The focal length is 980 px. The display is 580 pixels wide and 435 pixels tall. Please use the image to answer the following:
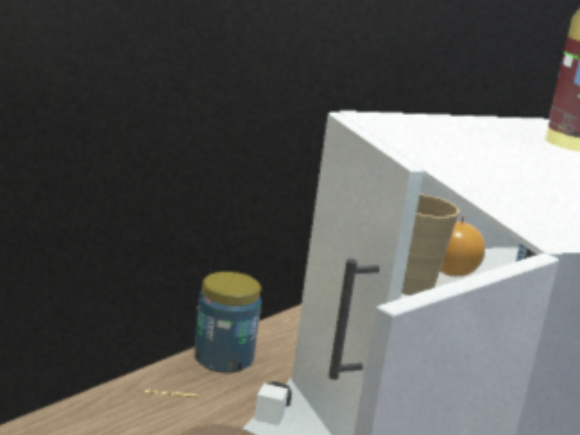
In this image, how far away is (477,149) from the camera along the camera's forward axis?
3.302 feet

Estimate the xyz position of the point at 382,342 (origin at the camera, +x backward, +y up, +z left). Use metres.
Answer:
(-0.609, -0.078, -0.058)

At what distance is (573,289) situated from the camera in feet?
2.495

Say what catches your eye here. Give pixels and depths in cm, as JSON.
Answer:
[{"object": "jar", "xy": [228, 323], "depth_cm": 115.7}]

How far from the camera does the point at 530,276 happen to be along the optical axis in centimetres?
70.7

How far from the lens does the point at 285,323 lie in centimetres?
133.8

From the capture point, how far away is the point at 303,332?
1.144 m

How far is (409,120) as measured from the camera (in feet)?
3.559

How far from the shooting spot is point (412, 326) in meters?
0.619

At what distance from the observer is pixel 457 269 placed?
3.562 ft
